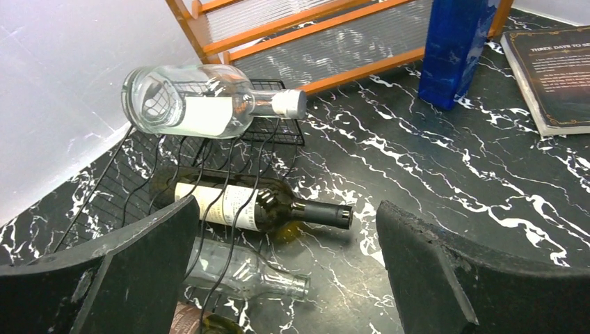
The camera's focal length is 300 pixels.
**open gripper how much for the wine bottle @ (191,100)?
A) 18 cm B) 9 cm C) 2 cm D) 4 cm**
B) 9 cm

**In this picture, how far from the camera is the dark book?
A) 47 cm B) 17 cm C) 28 cm D) 80 cm**
A) 47 cm

**please estimate depth for the wine rack @ (115,204)
A) 32 cm B) 90 cm C) 54 cm D) 150 cm**
C) 54 cm

